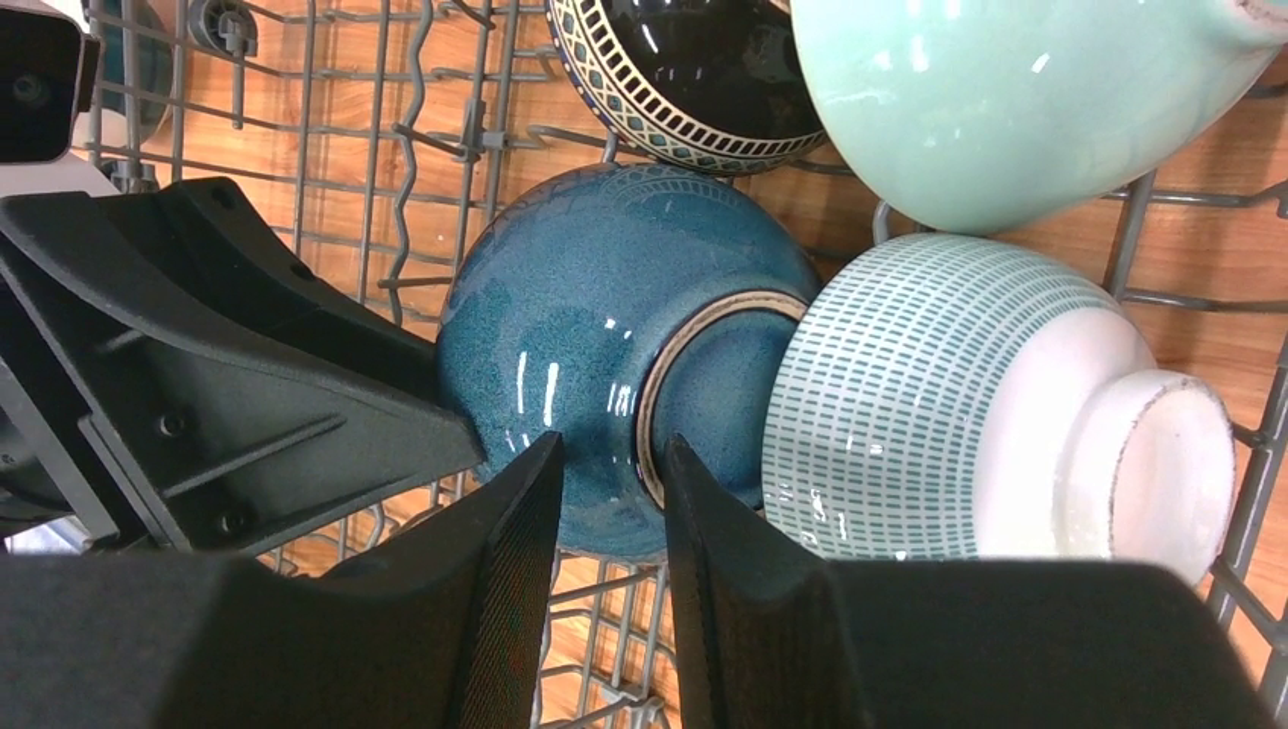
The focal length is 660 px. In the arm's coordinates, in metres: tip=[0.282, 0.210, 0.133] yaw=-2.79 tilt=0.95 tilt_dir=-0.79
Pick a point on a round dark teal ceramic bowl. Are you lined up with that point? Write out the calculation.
Round dark teal ceramic bowl: pixel (637, 287)
Where the gripper would land if it went straight down: (619, 444)
Offset right in the image ≈ 0.002 m
Offset up in the image ≈ 0.037 m
Image right, in the arm's axes = (cos(yaw), sin(yaw)) = (cos(-2.79), sin(-2.79)) = (-0.939, -0.344)
Image up, in the arm's axes = (-sin(yaw), cos(yaw)) = (0.344, -0.939)
Move = offset right · image right + offset up · image up = 0.002 · (-0.939, -0.344) + 0.037 · (0.344, -0.939) = (0.011, -0.035) m
New position = tip + move = (0.282, 0.210) + (0.011, -0.035) = (0.293, 0.175) m
Length of the move = √(0.011² + (-0.035)²) = 0.037 m
Lined up (within 0.02 m)? 0.037 ≥ 0.02, so no
